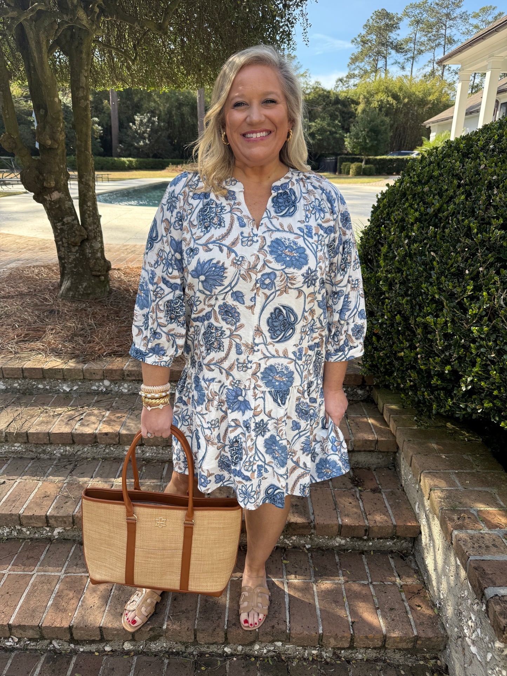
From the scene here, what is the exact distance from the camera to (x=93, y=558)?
154 centimetres

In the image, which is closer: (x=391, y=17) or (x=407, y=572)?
(x=407, y=572)

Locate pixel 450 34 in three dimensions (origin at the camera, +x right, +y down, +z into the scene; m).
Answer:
(21.84, -33.67, 49.94)

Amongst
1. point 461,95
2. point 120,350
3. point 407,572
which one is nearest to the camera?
point 407,572

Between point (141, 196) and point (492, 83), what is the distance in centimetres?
1103

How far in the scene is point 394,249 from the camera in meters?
2.20

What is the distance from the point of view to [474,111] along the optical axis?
19984 mm

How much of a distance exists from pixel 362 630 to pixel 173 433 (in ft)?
3.60

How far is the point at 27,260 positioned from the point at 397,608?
5.09 meters

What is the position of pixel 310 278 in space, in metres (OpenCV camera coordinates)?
(0.17, -0.18, 1.34)

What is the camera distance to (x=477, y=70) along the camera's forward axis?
13.6 m

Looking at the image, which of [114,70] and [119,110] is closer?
[114,70]

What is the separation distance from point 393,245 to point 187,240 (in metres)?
1.24

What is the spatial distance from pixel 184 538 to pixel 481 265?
1.48 m

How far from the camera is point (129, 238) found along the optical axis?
6797 mm

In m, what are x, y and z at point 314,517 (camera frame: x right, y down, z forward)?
(0.28, 0.83, 2.10)

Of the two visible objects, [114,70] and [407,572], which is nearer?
[407,572]

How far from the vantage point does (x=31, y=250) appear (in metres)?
5.86

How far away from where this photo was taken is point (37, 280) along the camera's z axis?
13.9 ft

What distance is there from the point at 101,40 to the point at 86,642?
16.4 feet

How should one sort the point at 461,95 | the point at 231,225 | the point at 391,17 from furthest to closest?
the point at 391,17
the point at 461,95
the point at 231,225

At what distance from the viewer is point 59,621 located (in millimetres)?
1747

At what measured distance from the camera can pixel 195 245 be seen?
1320mm
